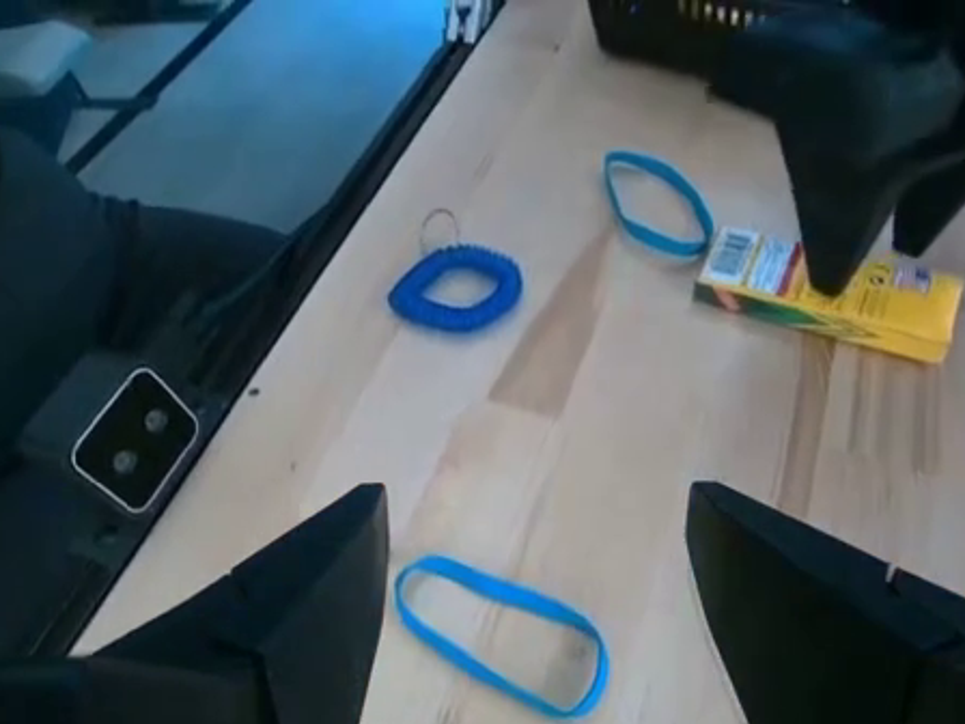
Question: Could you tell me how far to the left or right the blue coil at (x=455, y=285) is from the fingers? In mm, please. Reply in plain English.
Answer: That's 25 mm left.

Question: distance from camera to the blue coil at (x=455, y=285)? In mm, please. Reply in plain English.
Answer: Maybe 319 mm.

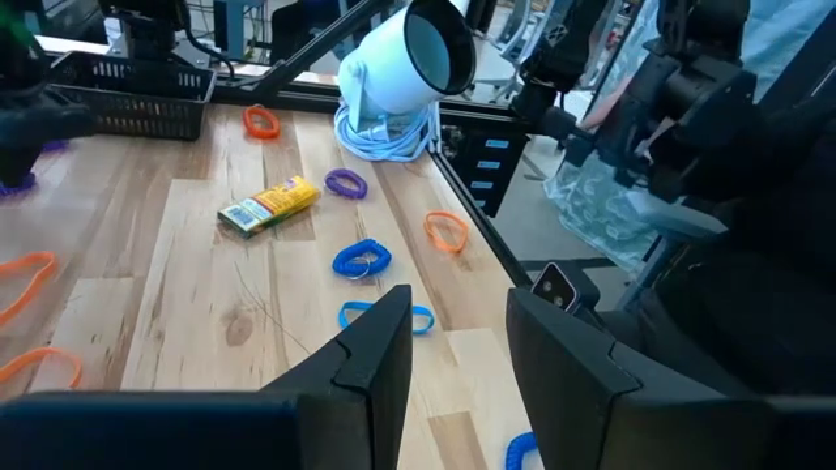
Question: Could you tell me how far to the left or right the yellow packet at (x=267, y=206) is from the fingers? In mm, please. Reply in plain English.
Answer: That's 157 mm left.

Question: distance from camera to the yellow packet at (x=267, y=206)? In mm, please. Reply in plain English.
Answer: Maybe 401 mm.

